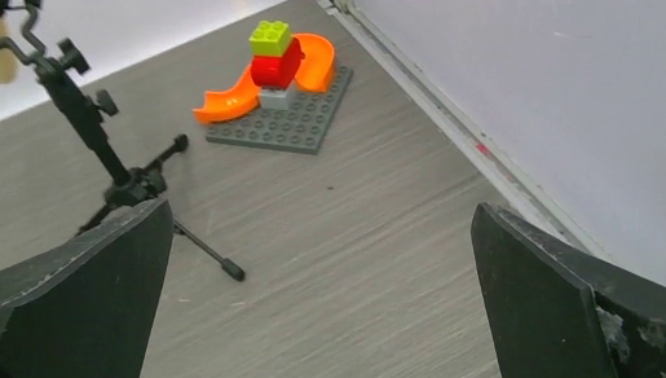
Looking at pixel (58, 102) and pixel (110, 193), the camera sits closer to pixel (58, 102).
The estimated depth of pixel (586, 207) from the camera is 44.9 centimeters.
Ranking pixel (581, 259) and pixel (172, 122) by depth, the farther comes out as pixel (172, 122).
